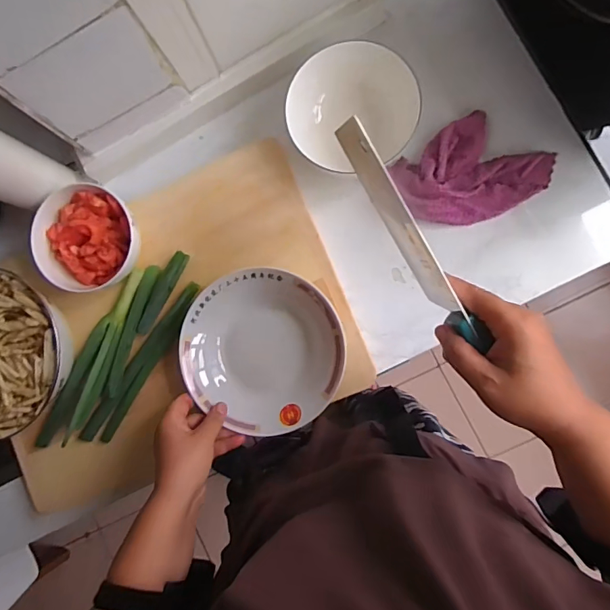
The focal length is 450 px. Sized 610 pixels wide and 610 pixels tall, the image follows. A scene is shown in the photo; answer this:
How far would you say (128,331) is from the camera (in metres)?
0.567

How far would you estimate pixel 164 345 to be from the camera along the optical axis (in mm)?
572

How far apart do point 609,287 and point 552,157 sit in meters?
1.138

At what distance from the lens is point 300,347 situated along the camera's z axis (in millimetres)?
537

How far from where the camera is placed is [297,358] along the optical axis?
0.538 metres

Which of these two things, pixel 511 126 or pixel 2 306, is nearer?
pixel 2 306

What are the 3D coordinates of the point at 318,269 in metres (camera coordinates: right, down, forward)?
(0.016, -0.044, 0.561)

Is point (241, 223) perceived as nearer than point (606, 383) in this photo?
Yes

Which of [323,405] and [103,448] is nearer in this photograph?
[323,405]

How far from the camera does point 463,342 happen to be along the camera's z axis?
0.360 metres

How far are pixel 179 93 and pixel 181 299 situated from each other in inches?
10.27

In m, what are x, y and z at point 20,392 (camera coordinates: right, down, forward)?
(-0.336, 0.103, 0.511)

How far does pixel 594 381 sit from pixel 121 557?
1.678m

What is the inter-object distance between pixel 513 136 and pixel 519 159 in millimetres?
41

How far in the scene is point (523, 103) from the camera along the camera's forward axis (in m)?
0.588

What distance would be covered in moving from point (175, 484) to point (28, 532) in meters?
0.363

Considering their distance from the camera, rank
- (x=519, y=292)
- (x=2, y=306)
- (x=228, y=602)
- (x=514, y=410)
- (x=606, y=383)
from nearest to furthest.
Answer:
1. (x=228, y=602)
2. (x=514, y=410)
3. (x=2, y=306)
4. (x=519, y=292)
5. (x=606, y=383)

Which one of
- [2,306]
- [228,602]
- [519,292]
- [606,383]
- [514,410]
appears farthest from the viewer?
[606,383]

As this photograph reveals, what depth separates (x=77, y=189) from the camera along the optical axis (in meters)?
0.537

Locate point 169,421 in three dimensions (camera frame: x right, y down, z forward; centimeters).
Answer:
(-15.1, 13.0, 48.9)

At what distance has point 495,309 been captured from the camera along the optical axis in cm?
34.6

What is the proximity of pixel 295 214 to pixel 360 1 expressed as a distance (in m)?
0.279

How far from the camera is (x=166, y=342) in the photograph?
57.2cm
